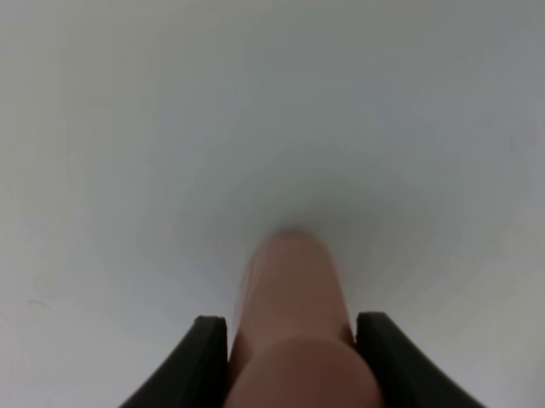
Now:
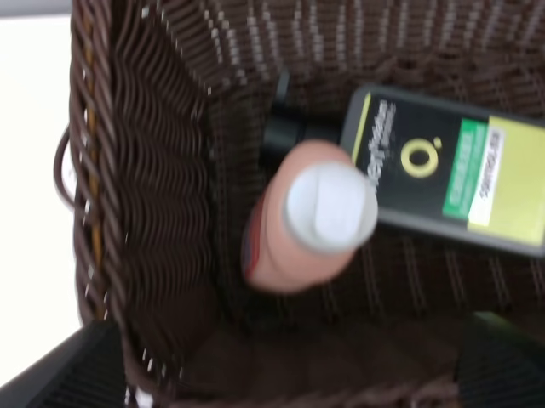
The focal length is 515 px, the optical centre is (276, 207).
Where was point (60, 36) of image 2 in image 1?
out of view
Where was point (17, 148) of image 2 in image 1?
out of view
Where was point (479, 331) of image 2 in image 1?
on the gripper
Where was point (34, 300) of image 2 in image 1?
out of view
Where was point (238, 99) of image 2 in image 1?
out of view
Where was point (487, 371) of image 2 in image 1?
on the gripper
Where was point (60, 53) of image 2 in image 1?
out of view
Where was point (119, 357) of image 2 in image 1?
on the gripper
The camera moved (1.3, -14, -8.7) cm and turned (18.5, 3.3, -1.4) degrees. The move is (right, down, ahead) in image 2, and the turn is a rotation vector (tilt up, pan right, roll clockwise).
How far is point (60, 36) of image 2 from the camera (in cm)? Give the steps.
In image 1: out of view, so can't triangulate
Depth ≈ 28.9 cm
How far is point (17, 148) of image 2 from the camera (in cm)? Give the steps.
In image 1: out of view, so can't triangulate
Depth ≈ 27.9 cm
